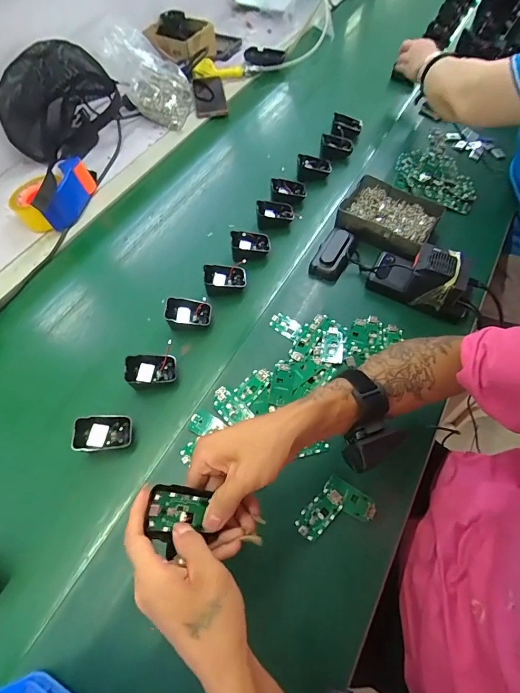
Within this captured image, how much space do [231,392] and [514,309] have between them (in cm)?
69.9

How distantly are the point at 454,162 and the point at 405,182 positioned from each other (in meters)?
0.136

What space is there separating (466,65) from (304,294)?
504 millimetres

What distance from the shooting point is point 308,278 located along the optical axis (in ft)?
2.068

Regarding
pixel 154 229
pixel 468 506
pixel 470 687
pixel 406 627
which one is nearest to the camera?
pixel 470 687

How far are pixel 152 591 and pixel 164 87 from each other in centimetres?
97.3

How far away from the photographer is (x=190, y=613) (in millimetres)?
264

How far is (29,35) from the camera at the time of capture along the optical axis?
1357 millimetres

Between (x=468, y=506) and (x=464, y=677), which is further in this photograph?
(x=468, y=506)

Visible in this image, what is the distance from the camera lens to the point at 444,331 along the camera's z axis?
0.595 metres

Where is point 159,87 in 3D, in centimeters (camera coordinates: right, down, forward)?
(-23.2, -59.3, 84.6)

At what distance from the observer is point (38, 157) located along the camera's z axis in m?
0.806

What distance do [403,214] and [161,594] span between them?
662 millimetres

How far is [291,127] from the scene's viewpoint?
104.4 centimetres

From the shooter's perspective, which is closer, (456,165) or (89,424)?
(89,424)

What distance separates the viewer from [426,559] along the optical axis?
0.470 m

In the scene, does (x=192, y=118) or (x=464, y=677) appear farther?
(x=192, y=118)

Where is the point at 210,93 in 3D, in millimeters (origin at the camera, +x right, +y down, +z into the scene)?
(-137, -703, 1024)

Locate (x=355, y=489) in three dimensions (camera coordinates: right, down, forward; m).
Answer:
(0.118, 0.176, 0.454)

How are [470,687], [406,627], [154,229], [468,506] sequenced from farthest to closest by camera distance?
[154,229] > [468,506] > [406,627] > [470,687]

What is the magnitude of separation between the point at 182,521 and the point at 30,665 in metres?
0.226

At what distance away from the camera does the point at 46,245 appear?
69.8 centimetres

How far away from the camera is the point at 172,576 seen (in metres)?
0.277
